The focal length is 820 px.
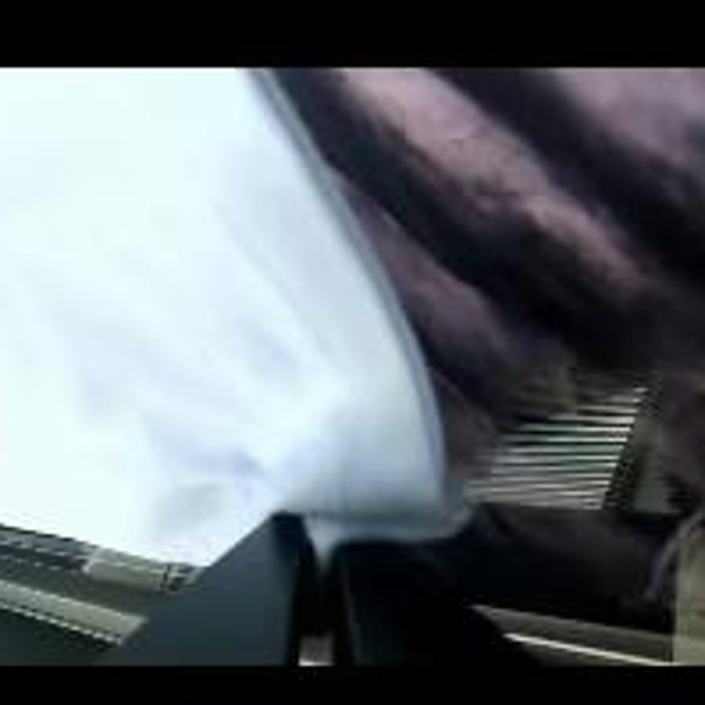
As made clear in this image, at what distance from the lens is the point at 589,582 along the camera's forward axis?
17.0 cm

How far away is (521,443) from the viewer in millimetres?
148

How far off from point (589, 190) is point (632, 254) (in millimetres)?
11

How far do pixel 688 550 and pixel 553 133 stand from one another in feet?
0.276

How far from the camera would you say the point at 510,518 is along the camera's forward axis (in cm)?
16.6

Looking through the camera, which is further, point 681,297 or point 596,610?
point 596,610

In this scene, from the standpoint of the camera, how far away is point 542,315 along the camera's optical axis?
0.125m

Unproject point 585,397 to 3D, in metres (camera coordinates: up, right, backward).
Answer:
(-0.007, 0.037, -0.133)

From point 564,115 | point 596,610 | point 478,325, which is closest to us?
point 564,115

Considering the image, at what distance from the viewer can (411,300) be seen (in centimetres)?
13.4

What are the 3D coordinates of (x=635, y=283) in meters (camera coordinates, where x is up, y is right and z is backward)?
(0.009, 0.038, -0.114)

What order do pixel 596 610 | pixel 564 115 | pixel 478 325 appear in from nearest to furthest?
pixel 564 115 → pixel 478 325 → pixel 596 610

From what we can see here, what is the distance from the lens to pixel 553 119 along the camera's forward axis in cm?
10.2

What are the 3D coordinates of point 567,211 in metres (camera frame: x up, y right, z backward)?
(0.018, 0.028, -0.111)

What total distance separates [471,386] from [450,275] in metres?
0.024

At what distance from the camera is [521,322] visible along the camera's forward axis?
127mm

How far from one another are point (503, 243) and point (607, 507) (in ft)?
0.195

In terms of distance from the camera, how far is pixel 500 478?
157 millimetres

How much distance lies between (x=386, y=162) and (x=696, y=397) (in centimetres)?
5.7

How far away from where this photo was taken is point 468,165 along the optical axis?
112mm

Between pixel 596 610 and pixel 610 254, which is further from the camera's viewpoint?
pixel 596 610

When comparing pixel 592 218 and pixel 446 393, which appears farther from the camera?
pixel 446 393

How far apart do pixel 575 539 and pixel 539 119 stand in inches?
3.54
